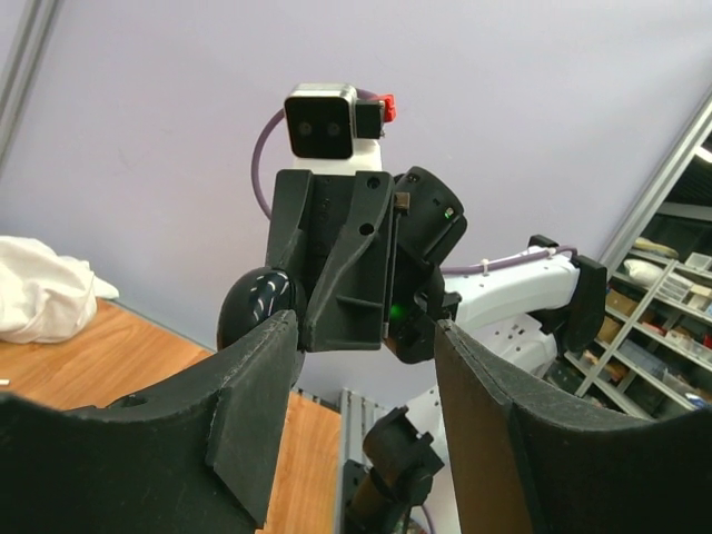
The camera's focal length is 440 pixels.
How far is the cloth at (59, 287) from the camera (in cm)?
55.5
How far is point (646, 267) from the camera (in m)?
4.38
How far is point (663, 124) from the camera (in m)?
0.73
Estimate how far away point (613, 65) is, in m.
0.71
